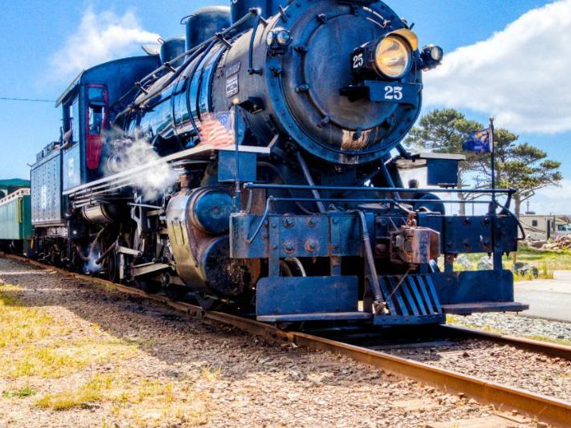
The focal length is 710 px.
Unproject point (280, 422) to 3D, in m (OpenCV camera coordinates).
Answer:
(-0.03, 1.23, 4.18)

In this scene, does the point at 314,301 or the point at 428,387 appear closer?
the point at 428,387

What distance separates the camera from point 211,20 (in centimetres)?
1058

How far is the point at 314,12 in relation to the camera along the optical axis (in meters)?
7.39

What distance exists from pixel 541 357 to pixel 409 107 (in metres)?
3.13

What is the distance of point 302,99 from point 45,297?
631 cm

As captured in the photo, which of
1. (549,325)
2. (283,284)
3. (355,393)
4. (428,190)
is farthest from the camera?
(549,325)

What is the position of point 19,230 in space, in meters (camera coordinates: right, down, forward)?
(-7.31, 0.45, 19.76)

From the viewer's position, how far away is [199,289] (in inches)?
289

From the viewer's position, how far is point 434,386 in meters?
4.83

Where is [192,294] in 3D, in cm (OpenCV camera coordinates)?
(-122, 106, 937)

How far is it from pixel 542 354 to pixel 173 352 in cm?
330

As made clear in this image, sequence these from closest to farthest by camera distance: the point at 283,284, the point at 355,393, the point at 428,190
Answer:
the point at 355,393 → the point at 283,284 → the point at 428,190

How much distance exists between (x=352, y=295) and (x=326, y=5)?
122 inches

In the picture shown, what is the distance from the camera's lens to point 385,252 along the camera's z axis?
6.75 metres

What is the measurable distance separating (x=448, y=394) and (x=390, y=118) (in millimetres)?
3842

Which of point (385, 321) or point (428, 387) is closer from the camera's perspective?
point (428, 387)

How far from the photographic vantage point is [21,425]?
4266 mm

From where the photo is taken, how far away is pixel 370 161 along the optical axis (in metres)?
7.82

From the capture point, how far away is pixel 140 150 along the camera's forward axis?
10585 mm

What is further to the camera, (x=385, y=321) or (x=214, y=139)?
(x=214, y=139)

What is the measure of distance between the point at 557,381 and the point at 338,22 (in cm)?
424

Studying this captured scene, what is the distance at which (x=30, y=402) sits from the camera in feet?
15.8
